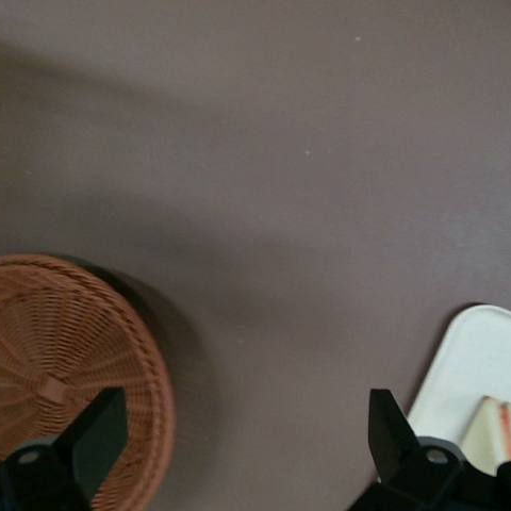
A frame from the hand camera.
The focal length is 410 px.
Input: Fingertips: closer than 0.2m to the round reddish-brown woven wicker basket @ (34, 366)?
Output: no
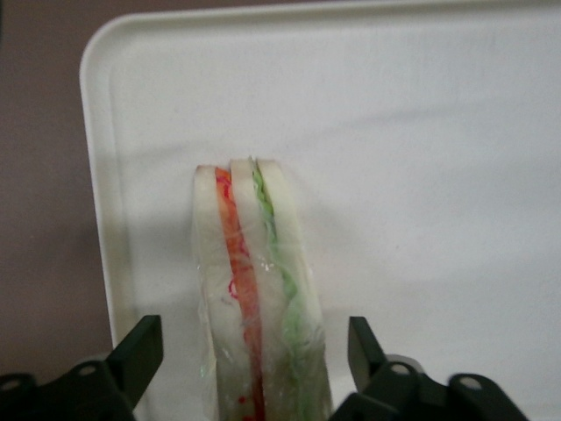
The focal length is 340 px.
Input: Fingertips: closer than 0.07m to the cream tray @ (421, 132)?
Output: no
